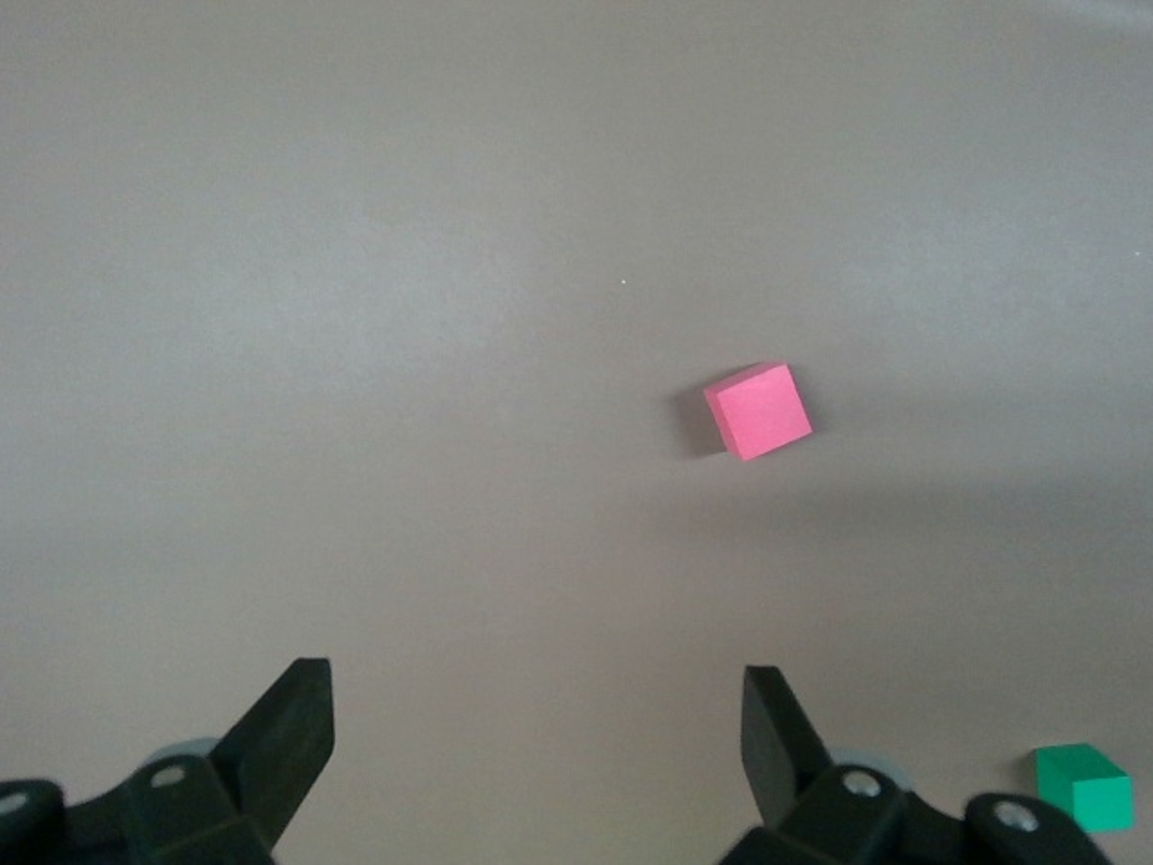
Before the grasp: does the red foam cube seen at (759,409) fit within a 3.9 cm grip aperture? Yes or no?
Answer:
No
